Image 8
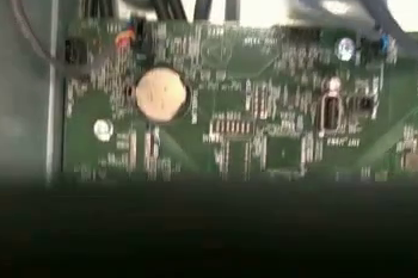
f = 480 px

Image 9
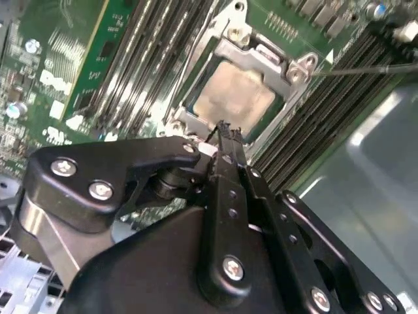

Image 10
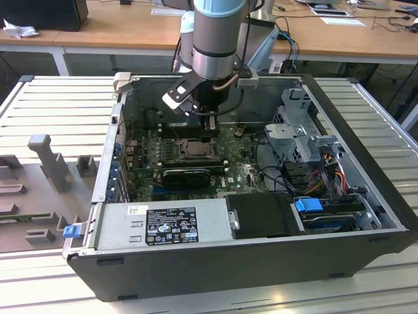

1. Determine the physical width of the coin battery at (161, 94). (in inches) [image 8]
From the image, the width of the coin battery at (161, 94) is estimated at 0.8 in.
